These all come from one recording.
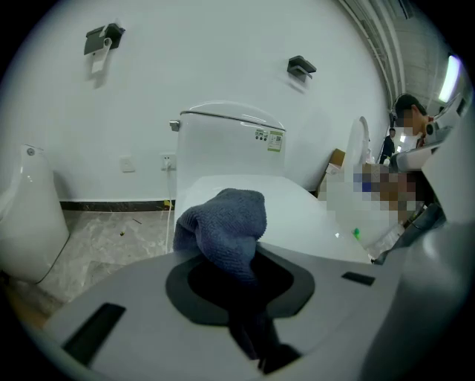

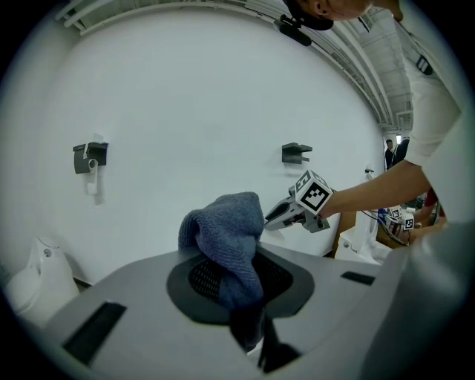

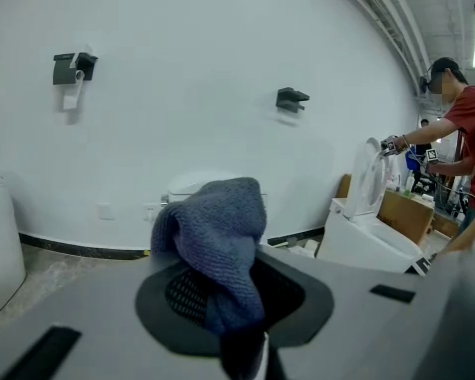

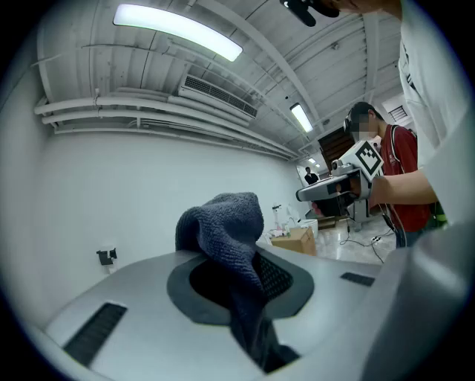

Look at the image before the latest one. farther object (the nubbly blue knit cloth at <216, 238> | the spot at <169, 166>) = The spot at <169, 166>.
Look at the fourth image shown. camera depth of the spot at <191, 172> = 1541 mm.
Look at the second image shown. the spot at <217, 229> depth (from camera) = 76 mm.
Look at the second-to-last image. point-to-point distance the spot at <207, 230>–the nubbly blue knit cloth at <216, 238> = 6 mm.
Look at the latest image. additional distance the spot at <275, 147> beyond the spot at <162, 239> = 1924 mm.
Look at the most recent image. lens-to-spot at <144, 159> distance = 1142 mm.
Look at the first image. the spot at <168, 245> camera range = 534 mm.
